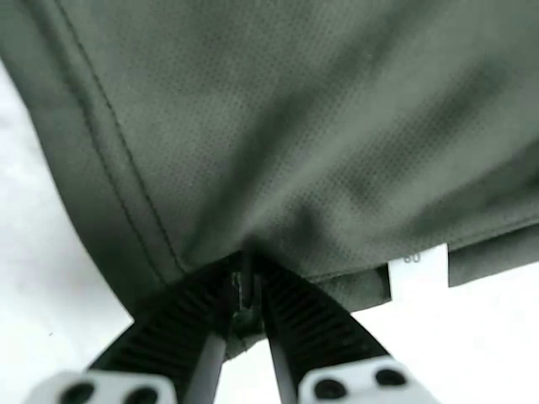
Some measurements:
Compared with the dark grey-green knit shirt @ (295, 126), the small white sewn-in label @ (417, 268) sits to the right in the photo.
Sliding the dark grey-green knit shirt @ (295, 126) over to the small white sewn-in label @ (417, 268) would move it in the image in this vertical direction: down.
